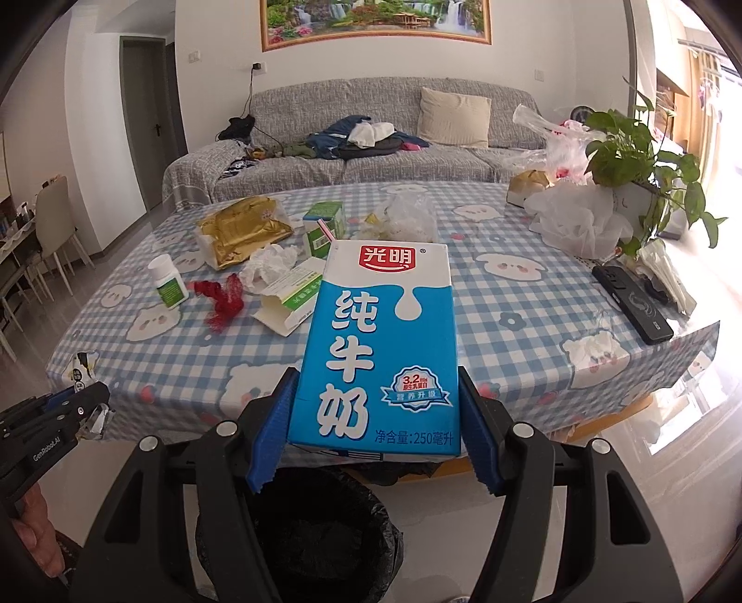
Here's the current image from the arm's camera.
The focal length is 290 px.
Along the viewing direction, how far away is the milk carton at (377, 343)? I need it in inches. 4.5 in
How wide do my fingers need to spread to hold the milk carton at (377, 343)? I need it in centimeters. 6.2 cm
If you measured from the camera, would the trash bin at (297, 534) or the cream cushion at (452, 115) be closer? The trash bin
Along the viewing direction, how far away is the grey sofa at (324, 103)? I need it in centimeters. 139.8 cm
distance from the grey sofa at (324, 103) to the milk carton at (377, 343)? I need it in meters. 1.796 m
